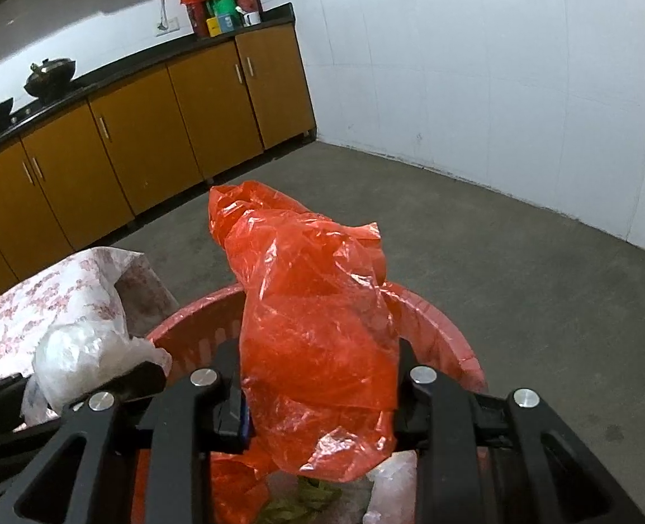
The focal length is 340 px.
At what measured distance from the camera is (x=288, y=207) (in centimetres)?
14.6

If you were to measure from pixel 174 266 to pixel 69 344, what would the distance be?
1272mm

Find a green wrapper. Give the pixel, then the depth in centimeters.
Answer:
(288, 515), 23.1 centimeters

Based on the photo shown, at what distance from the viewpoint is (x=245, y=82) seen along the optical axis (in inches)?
63.09

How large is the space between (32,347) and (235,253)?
1.183ft

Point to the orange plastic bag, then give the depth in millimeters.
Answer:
(316, 336), 80 millimeters

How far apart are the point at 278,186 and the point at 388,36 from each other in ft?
2.87

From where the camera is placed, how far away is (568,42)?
66.9 cm

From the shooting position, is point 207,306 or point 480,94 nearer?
point 207,306

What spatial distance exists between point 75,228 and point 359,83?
158.8 cm

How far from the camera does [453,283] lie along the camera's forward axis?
3.054 ft

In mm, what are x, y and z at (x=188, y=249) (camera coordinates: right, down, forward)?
(-560, -42, 1364)

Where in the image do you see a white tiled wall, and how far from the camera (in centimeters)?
(484,56), 93.9 centimeters

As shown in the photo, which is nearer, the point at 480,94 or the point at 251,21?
the point at 480,94

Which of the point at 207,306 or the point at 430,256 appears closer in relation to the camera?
the point at 207,306

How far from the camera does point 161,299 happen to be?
62.9 cm

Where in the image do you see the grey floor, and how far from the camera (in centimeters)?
[538, 281], 84.7 centimeters

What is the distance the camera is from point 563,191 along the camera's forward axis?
98.0 cm

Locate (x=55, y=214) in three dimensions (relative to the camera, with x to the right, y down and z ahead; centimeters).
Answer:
(-129.0, -19.1, 128.4)

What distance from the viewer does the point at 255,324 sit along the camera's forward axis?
8.4 cm

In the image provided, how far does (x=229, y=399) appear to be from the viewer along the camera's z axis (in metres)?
0.08
